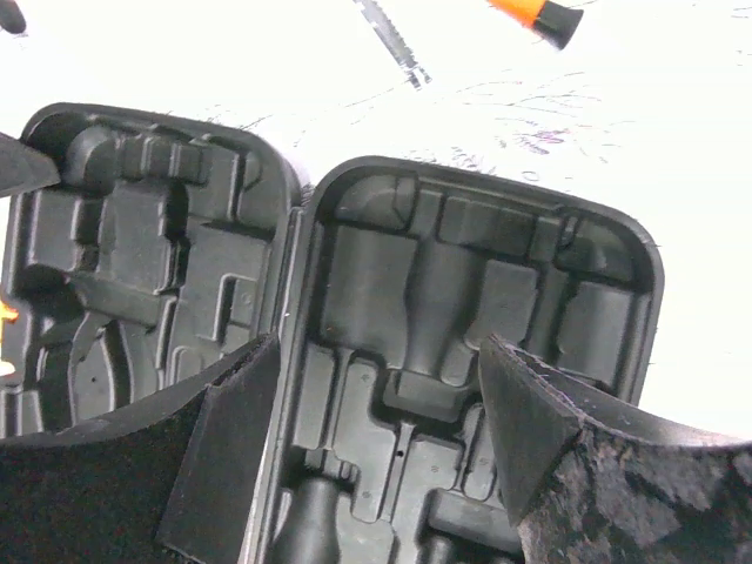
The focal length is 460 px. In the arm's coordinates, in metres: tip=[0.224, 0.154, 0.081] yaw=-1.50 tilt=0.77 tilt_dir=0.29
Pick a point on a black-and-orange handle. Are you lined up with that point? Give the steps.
Black-and-orange handle: pixel (555, 22)
Going straight down, the gripper lands at: (404, 314)
Offset right in the image ≈ 0.060 m
Offset up in the image ≈ 0.118 m
Image right, in the arm's axes = (cos(yaw), sin(yaw)) = (cos(-1.50), sin(-1.50)) = (0.071, -0.997)
Image up, in the arm's axes = (-sin(yaw), cos(yaw)) = (0.997, 0.071)
Move = offset right × image right + offset up × image up = 0.060 × (0.071, -0.997) + 0.118 × (0.997, 0.071) = (0.122, -0.051) m
New position = tip + move = (0.224, 0.154) + (0.122, -0.051) = (0.346, 0.103) m
Length of the move = √(0.122² + (-0.051)²) = 0.132 m
Lined up (within 0.02 m)? 0.132 ≥ 0.02, so no
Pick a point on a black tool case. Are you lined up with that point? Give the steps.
Black tool case: pixel (179, 246)
Going straight down, the gripper lands at: (404, 314)
Offset right in the image ≈ -0.107 m
Offset up in the image ≈ 0.030 m
Image right, in the arm's axes = (cos(yaw), sin(yaw)) = (cos(-1.50), sin(-1.50)) = (0.071, -0.997)
Image up, in the arm's axes = (-sin(yaw), cos(yaw)) = (0.997, 0.071)
Move = offset right × image right + offset up × image up = -0.107 × (0.071, -0.997) + 0.030 × (0.997, 0.071) = (0.022, 0.109) m
New position = tip + move = (0.224, 0.154) + (0.022, 0.109) = (0.246, 0.263) m
Length of the move = √(0.022² + 0.109²) = 0.111 m
Lined up (within 0.02 m)? 0.111 ≥ 0.02, so no
